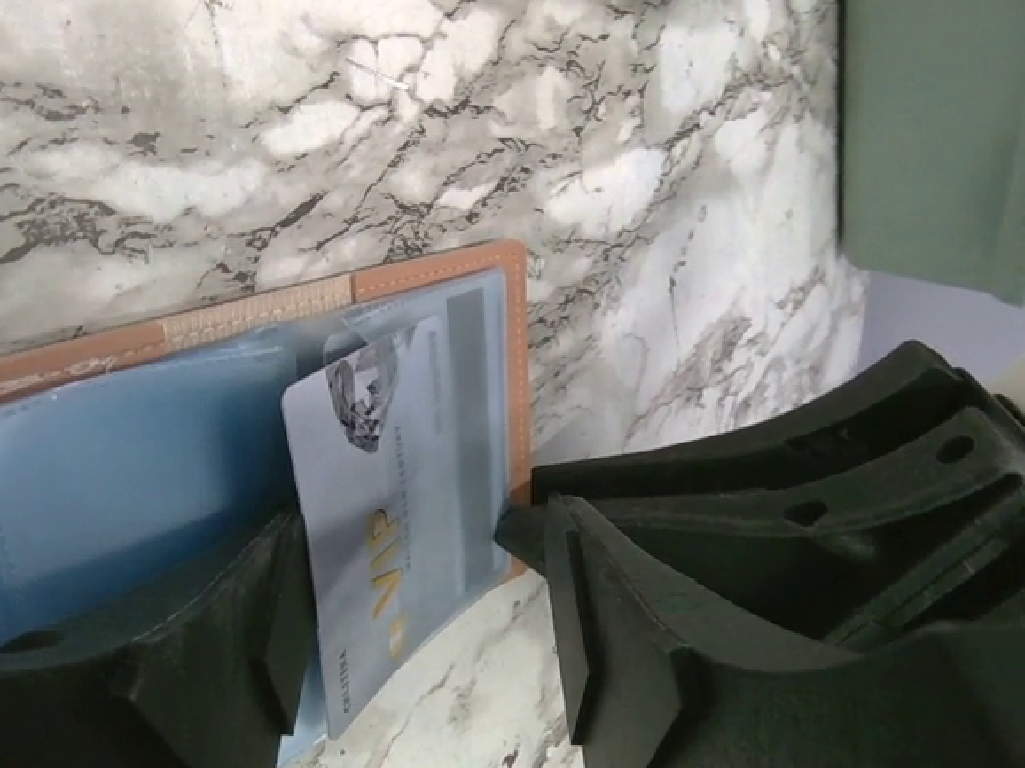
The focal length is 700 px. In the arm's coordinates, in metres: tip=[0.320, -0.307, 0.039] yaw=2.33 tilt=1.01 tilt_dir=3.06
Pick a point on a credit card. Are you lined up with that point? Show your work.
Credit card: at (396, 504)
Going straight down, the gripper lands at: (384, 495)
Gap right in the image ≈ 0.004 m
Gap up in the image ≈ -0.003 m
Image right, in the arm's axes = (cos(yaw), sin(yaw)) = (cos(2.33), sin(2.33)) = (-0.688, 0.725)
Image up, in the arm's axes = (-sin(yaw), cos(yaw)) = (-0.725, -0.688)
Move = gap right · image right + gap up · image up = 0.004 · (-0.688, 0.725) + (-0.003) · (-0.725, -0.688) = (-0.001, 0.005) m
Goal = tip + move = (0.320, -0.307) + (-0.001, 0.005) = (0.319, -0.302) m
Distance to move = √((-0.001)² + 0.005²) = 0.005 m
Lined up (within 0.02 m)? 0.005 < 0.02, so yes
